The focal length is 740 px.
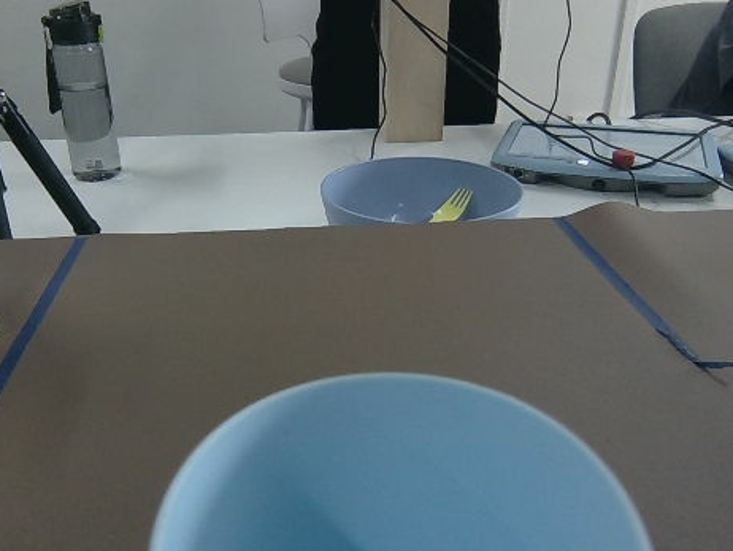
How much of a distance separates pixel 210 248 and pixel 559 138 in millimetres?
679

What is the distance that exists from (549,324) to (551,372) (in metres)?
0.056

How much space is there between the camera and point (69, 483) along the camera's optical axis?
1.103 feet

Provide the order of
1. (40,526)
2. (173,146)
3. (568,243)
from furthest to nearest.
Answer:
(173,146) > (568,243) > (40,526)

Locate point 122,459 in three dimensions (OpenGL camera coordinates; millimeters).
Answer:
(-119, -90, -352)

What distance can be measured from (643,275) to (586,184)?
0.475 m

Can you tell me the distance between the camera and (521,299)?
0.506 m

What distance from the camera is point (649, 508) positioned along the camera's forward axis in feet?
1.081

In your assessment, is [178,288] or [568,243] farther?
[568,243]

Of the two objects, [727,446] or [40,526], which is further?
[727,446]

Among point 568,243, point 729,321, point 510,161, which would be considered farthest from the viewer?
point 510,161

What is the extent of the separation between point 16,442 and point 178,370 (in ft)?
0.311

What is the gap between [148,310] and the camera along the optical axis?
486mm

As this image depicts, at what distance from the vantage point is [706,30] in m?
1.682

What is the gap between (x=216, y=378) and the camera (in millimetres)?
415

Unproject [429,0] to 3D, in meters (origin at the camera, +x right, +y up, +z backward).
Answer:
(0.092, 0.406, -1.116)

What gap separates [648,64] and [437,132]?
31.81 inches

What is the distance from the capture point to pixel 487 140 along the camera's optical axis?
1.199 meters

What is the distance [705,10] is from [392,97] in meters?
0.953

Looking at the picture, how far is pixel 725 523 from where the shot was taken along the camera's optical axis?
32.3cm

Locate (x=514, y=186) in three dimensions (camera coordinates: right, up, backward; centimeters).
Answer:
(14.5, 8.7, -73.4)

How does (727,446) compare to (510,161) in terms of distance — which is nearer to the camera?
(727,446)

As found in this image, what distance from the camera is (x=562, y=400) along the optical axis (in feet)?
1.317
